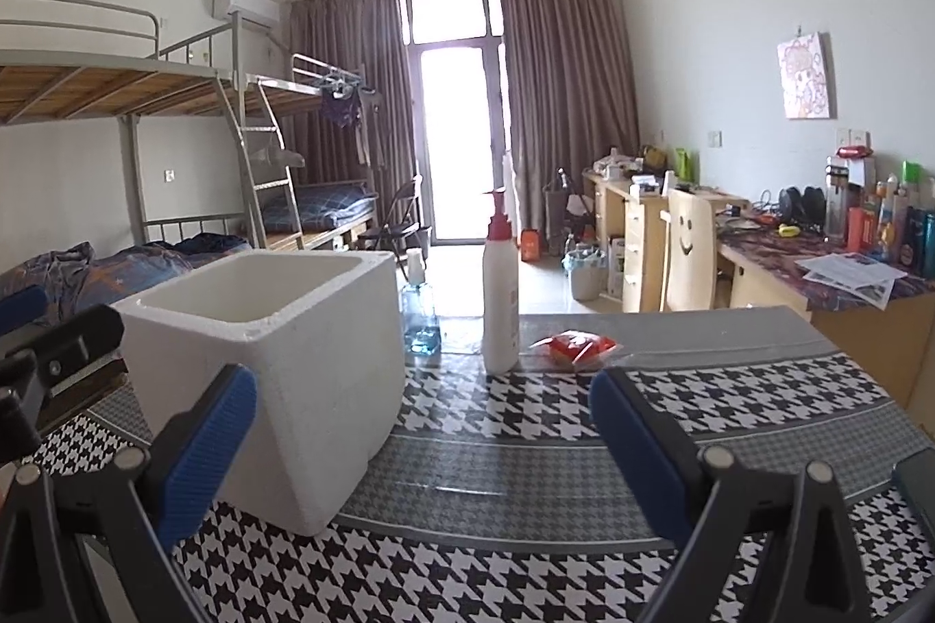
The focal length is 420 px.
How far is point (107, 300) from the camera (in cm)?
110.6
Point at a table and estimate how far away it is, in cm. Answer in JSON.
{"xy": [559, 572], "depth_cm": 19.2}
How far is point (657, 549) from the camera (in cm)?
18.8
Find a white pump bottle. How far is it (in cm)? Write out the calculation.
Pixel: (501, 305)
Edge pixels: (500, 190), (500, 374)
Span in pixels = 374 − 190 = 184 px
True span ≈ 19.9 cm
Depth = focal length × true span / span in pixels = 420 × 19.9 / 184 = 45.4 cm
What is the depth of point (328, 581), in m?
0.198
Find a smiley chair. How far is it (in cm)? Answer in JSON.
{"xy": [689, 257], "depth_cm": 106.3}
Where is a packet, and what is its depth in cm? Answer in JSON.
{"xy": [576, 347], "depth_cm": 43.7}
